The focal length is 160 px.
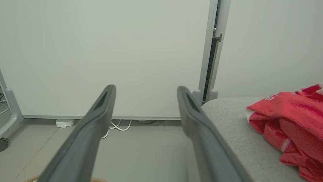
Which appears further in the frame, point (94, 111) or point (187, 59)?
point (187, 59)

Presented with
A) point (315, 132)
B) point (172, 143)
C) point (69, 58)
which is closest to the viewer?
point (315, 132)

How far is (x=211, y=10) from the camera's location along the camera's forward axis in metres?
0.62

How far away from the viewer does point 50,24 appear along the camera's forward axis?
59.7 centimetres

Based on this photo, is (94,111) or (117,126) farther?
(117,126)

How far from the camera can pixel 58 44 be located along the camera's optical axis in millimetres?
637

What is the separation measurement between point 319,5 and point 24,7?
3.942 ft

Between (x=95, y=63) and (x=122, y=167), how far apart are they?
466mm

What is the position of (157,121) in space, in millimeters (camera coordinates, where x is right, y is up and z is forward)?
(-26, -180, 931)

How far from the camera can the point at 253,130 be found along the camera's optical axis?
354mm

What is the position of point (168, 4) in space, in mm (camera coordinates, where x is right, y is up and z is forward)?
(27, 337, 595)

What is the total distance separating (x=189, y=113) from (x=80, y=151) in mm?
55

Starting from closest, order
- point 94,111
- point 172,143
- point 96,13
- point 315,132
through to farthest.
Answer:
point 94,111
point 315,132
point 96,13
point 172,143

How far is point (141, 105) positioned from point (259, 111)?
56.5cm

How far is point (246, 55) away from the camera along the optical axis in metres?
0.71

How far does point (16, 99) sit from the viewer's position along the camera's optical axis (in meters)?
0.75

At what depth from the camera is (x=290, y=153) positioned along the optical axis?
267mm

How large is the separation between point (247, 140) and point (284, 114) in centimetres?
10.6

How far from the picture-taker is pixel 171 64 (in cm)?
71.0

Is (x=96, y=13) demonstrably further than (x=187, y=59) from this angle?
No

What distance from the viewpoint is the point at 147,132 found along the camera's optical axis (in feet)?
2.78

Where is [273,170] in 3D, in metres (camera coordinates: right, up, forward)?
(0.184, -0.129, 0.270)

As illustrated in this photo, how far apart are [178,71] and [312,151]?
54.5 centimetres
